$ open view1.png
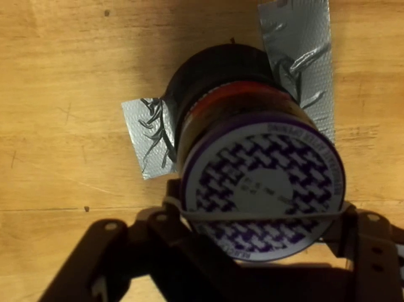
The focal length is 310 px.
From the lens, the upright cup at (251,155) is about 12.4 cm away.
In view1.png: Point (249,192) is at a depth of 13.0 cm.
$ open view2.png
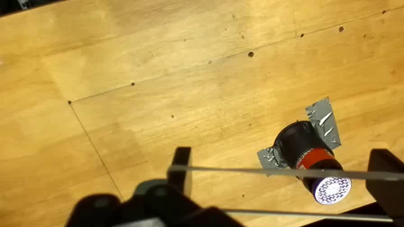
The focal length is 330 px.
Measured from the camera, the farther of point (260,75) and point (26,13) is point (260,75).
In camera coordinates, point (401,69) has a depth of 61.4 cm.
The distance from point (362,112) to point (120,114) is 46.3 cm.
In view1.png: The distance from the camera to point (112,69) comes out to 24.3 cm.
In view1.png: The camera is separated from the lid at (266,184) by 12.9 cm.
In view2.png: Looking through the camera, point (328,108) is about 62.7 cm away.
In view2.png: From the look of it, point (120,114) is 56.9 cm from the camera.
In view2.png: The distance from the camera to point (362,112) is 64.5 cm.
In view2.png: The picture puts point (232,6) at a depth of 51.2 cm.
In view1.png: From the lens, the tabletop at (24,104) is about 25.2 cm away.
